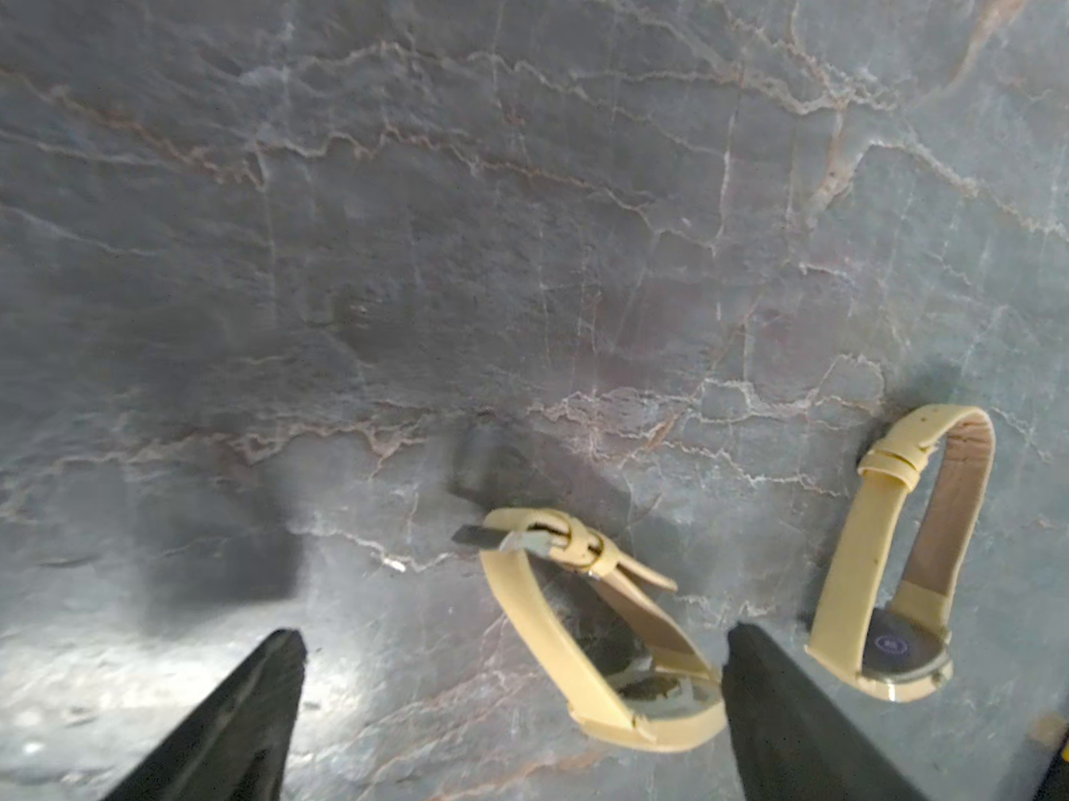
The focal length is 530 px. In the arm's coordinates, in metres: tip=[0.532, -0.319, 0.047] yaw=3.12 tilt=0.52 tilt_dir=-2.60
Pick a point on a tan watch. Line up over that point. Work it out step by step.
Tan watch: pixel (883, 650)
Going straight down, the gripper lands at: (456, 573)
Gap right in the picture ≈ 0.131 m
Gap up in the picture ≈ -0.048 m
Picture right, in the arm's axes = (cos(yaw), sin(yaw)) = (cos(3.12), sin(3.12)) = (-1.000, 0.022)
Picture up, in the arm's axes = (-sin(yaw), cos(yaw)) = (-0.022, -1.000)
Move = gap right · picture right + gap up · picture up = 0.131 · (-1.000, 0.022) + (-0.048) · (-0.022, -1.000) = (-0.130, 0.051) m
Goal = tip + move = (0.532, -0.319) + (-0.130, 0.051) = (0.402, -0.268) m
Length of the move = √((-0.130)² + 0.051²) = 0.140 m
Lined up to begin with (within 0.02 m)? 0.140 ≥ 0.02, so no
